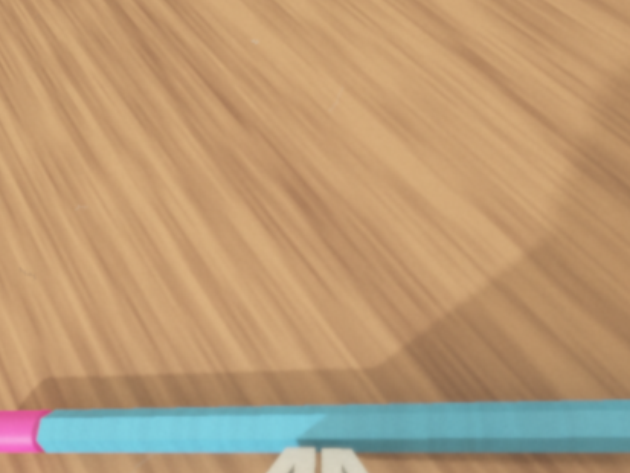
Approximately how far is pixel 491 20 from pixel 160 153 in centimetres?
7.9

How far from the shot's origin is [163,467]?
0.090 meters

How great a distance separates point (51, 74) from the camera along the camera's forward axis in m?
0.139

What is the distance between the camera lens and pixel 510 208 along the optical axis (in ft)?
0.317

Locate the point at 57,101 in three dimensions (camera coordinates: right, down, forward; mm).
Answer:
(-65, -34, 134)

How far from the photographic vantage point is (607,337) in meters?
0.084

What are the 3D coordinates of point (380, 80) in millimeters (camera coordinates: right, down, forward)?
(14, -34, 115)

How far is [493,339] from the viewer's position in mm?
88

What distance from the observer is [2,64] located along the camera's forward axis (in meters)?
0.145

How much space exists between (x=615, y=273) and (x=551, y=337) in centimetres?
1.6

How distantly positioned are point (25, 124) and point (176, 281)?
6.5 cm

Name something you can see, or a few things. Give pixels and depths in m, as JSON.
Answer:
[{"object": "pencil", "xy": [362, 427], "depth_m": 0.080}]

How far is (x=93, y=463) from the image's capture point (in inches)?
3.68

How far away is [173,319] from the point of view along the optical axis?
0.334 ft

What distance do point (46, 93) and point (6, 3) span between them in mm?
43
